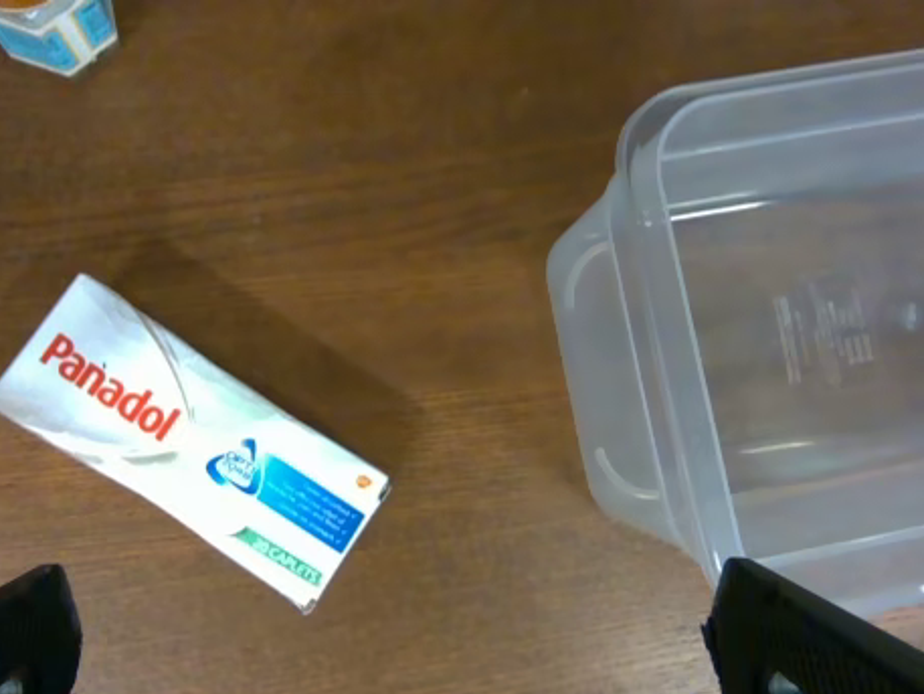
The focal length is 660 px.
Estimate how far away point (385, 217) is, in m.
0.249
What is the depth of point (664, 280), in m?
0.150
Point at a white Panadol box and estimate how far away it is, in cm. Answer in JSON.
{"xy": [187, 446], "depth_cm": 20.3}
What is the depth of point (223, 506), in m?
0.203
